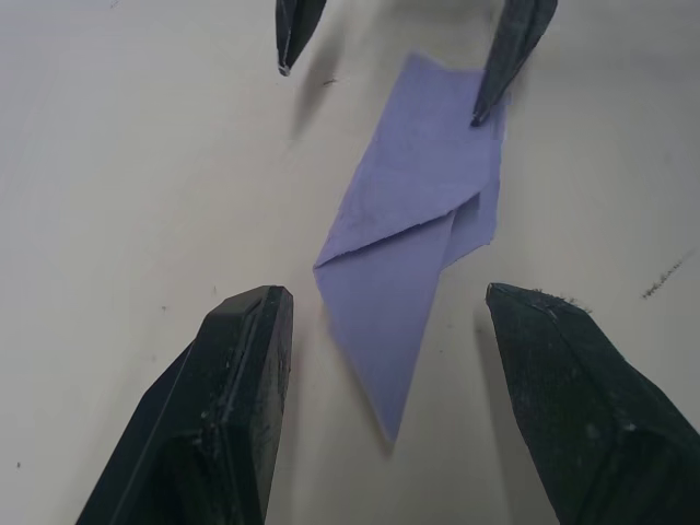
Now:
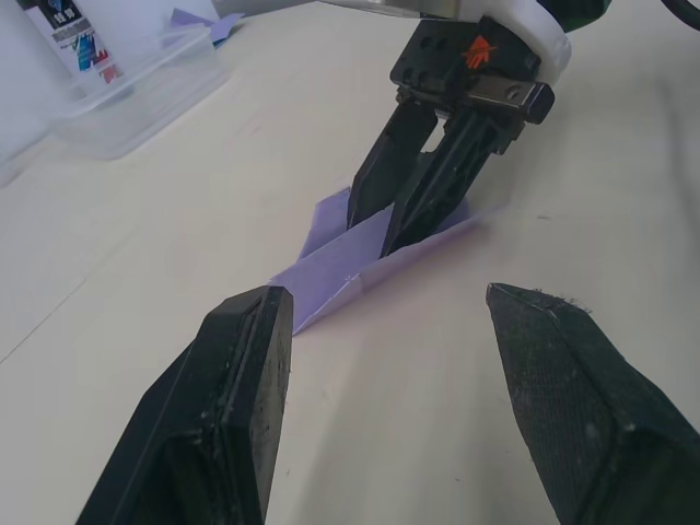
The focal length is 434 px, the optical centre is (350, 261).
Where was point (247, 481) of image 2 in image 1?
on the gripper
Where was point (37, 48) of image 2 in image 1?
out of view
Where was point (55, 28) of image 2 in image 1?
out of view
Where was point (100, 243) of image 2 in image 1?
out of view
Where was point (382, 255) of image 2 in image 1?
moved
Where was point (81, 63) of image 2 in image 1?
out of view
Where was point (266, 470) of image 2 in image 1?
on the gripper
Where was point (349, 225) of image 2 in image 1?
moved
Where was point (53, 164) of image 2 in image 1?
out of view
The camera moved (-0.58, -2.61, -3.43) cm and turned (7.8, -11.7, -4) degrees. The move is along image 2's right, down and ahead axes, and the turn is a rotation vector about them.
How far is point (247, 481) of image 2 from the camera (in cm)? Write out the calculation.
Same point in image 1: it moves with the camera, so can't triangulate
Depth by eye ≈ 6.1 cm
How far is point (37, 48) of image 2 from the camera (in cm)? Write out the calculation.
Same point in image 1: out of view, so can't triangulate
Depth by eye ≈ 59.0 cm
